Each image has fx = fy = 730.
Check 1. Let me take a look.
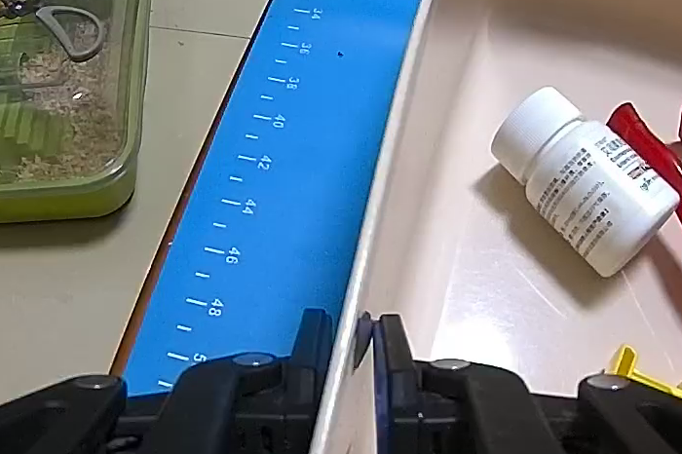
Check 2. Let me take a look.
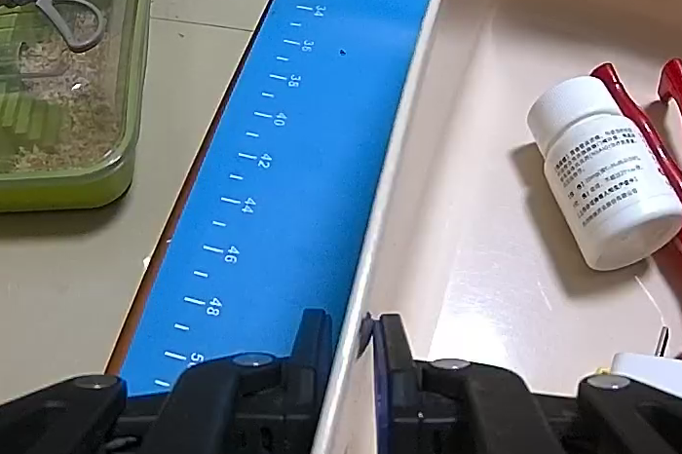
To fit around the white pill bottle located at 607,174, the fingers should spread 4 cm.
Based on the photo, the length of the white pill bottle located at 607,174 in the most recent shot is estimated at 7 cm.
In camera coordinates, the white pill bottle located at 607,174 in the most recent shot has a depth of 22 cm.
